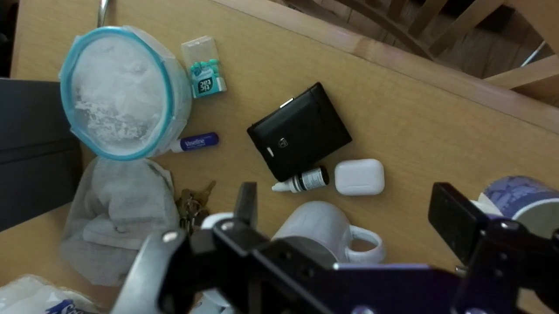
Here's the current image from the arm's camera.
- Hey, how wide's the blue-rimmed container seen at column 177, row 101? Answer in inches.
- The estimated width of the blue-rimmed container seen at column 177, row 101 is 6.3in.
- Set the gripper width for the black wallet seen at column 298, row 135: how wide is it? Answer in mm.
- The true width of the black wallet seen at column 298, row 135 is 106mm.
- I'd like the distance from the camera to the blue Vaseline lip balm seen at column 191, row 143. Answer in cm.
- The range from the camera to the blue Vaseline lip balm seen at column 191, row 143 is 44.3cm.
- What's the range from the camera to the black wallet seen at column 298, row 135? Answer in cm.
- In this image, the depth of the black wallet seen at column 298, row 135 is roughly 39.2cm.
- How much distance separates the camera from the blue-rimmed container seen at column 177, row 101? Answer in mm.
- The blue-rimmed container seen at column 177, row 101 lies at roughly 378mm from the camera.
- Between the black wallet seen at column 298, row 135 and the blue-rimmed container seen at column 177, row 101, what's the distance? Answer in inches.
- The estimated distance from the blue-rimmed container seen at column 177, row 101 to the black wallet seen at column 298, row 135 is 5.9in.
